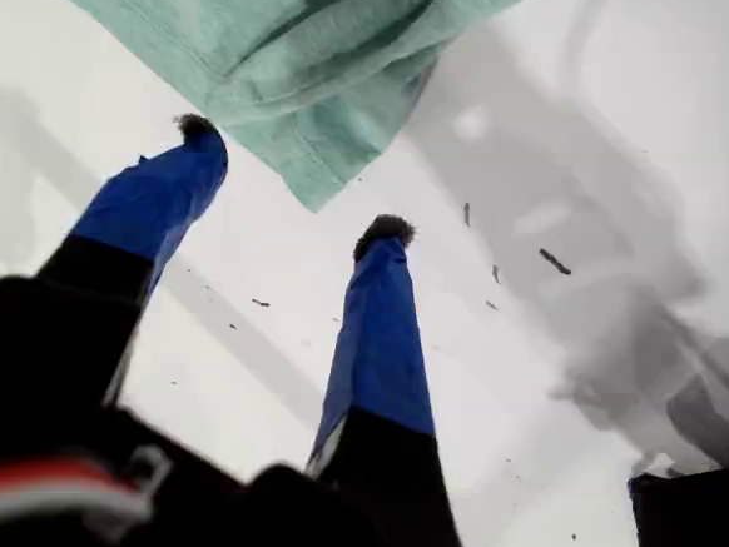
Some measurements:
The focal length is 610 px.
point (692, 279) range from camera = 8in
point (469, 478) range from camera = 12in
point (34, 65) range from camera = 11in
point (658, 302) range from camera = 9in
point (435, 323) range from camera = 11in
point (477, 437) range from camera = 12in
